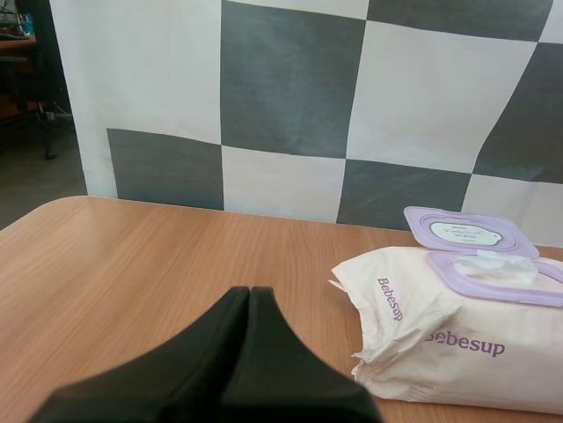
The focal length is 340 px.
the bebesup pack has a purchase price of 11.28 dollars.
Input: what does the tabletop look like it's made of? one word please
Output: wood
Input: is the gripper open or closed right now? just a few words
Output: it looks closed
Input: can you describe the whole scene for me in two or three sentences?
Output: a pale bebesup pack with a purple flip-up lid sits on the right side of a brown table, with its lid open. behind the table there's a grey and white checkered panel, and part of a chair shows in the dark area at the far left. the dark gripper reaches in from the bottom of the view.
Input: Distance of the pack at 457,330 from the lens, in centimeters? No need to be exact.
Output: 21
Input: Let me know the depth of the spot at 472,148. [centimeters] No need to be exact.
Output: 39
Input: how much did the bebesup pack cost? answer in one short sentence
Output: the bebesup pack cost 11.28 dollars.
